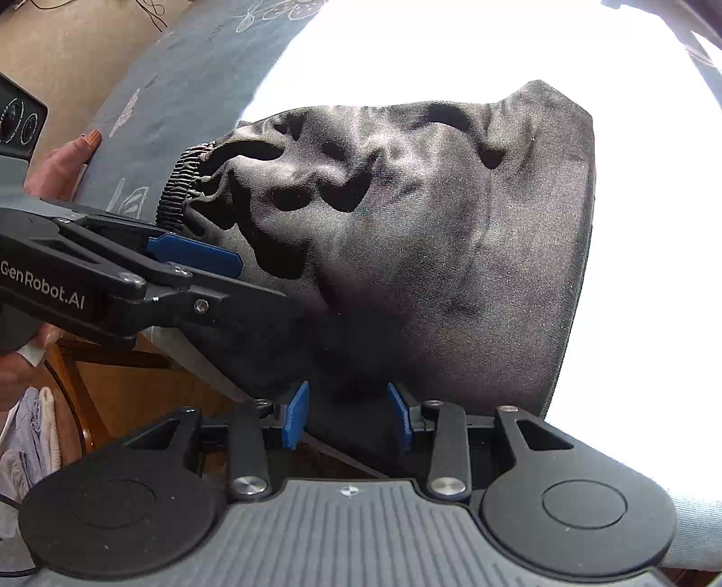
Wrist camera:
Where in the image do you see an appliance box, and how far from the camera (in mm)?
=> I don't see the appliance box anywhere in the frame.
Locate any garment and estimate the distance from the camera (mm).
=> <429, 235>, 192mm
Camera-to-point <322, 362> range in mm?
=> Around 211mm.
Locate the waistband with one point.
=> <178, 198>
